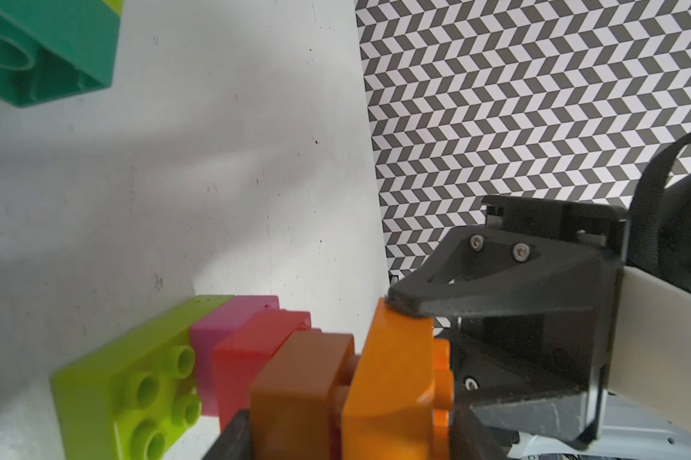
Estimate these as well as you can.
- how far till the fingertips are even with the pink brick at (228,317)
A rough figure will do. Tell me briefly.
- 40 mm.
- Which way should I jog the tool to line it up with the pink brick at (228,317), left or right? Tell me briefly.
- Left, I think.
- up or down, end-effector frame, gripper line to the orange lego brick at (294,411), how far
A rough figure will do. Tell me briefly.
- Around 15 mm up, I think.
